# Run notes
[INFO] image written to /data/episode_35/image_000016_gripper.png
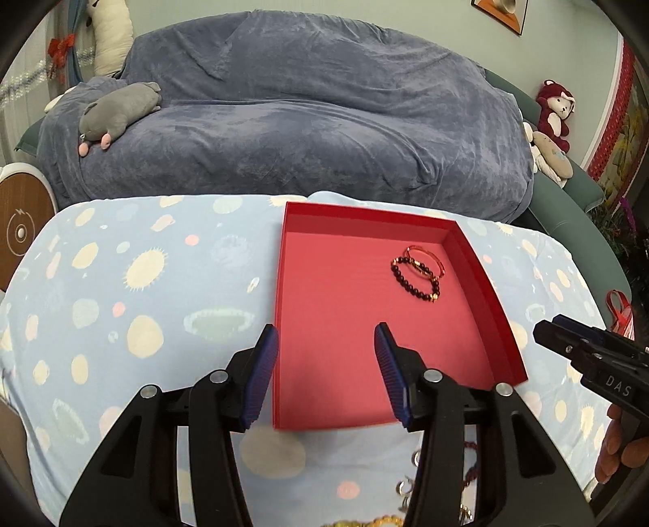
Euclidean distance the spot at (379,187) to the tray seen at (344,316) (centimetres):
66.1
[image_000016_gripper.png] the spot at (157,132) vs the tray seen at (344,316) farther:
spot at (157,132)
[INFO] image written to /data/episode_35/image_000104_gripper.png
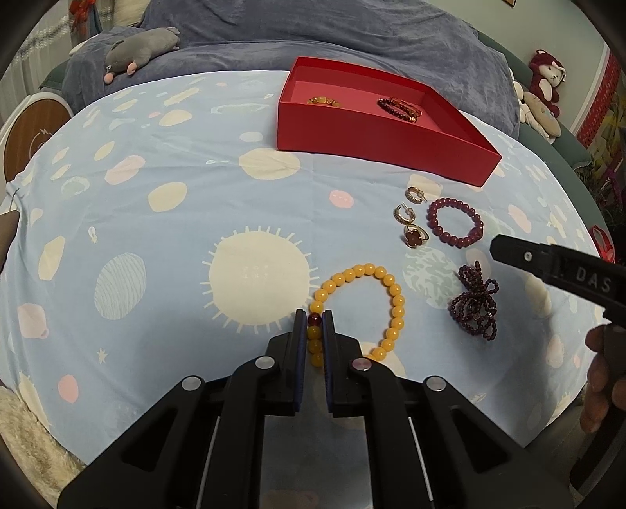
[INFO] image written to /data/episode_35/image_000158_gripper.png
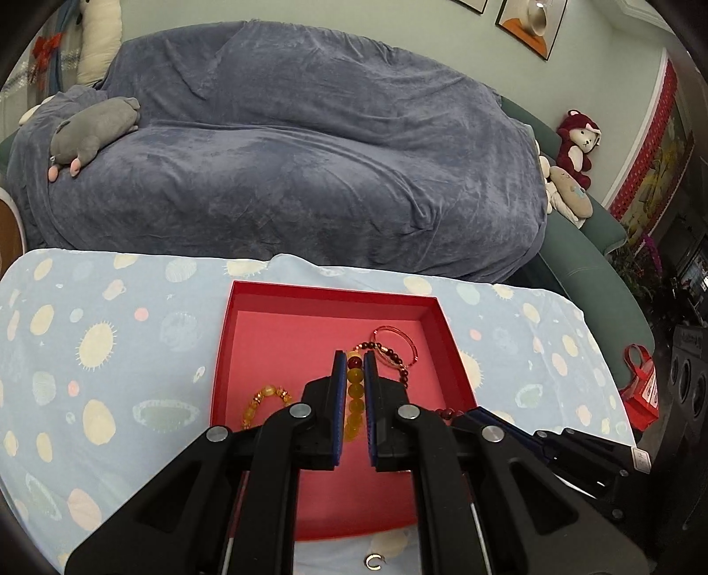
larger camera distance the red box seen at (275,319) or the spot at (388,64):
spot at (388,64)
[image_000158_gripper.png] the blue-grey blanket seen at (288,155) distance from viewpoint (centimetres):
72.3
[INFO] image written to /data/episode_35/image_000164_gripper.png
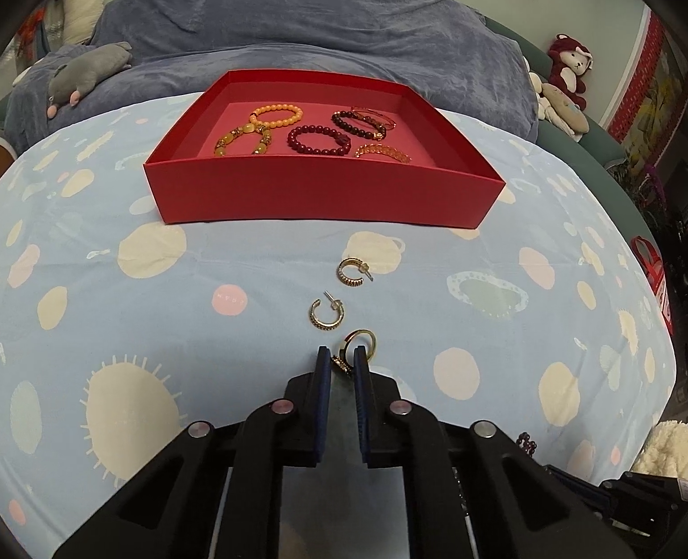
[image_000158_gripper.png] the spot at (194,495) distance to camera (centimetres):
4.0
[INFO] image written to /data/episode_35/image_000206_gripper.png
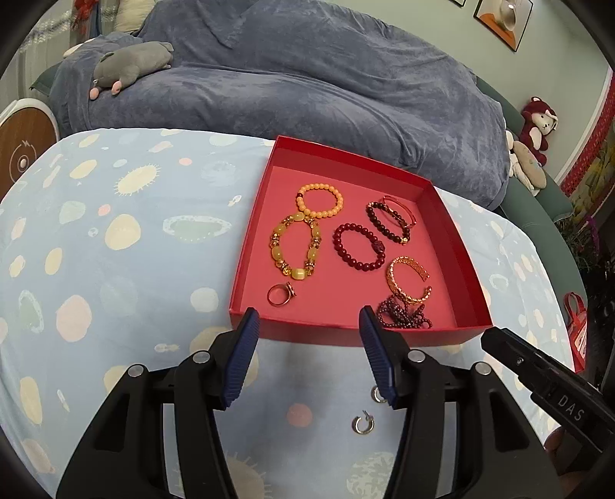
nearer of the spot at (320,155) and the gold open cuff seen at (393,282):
gold open cuff seen at (393,282)
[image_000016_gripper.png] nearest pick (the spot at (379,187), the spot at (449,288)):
spot at (449,288)
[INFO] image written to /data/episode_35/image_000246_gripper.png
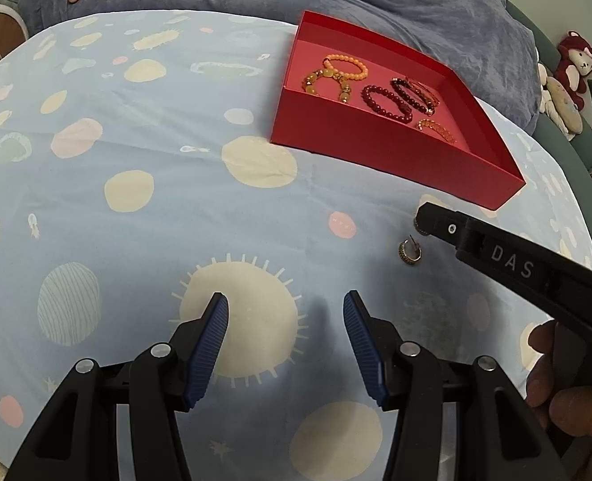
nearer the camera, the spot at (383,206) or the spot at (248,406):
spot at (248,406)
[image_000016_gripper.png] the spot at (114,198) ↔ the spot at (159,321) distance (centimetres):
78.7
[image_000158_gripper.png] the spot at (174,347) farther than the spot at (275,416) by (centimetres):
16.7
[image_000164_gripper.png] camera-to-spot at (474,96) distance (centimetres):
78.3
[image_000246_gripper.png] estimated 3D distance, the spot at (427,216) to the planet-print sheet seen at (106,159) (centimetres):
22.0
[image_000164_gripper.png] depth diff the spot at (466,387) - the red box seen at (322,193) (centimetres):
-2.9
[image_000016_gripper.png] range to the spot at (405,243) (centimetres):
34.2
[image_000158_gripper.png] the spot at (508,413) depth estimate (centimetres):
28.6
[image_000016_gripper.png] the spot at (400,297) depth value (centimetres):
28.0
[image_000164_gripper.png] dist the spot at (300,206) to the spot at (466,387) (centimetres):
14.4
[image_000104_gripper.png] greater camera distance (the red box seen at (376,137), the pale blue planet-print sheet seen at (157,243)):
red box
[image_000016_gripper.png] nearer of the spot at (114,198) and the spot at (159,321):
spot at (159,321)
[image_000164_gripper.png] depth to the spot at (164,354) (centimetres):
11.2
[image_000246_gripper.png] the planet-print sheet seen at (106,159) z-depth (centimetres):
15.1
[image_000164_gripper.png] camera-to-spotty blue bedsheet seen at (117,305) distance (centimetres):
11.8
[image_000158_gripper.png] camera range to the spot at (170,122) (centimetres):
79.2
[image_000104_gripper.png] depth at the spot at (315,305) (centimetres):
13.0
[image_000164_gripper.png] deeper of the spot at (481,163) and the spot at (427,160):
spot at (427,160)
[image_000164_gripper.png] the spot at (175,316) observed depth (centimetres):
12.4
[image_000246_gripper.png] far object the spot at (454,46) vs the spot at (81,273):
spot at (454,46)
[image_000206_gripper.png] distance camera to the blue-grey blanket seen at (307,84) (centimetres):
79.0
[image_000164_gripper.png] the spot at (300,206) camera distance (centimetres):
16.6
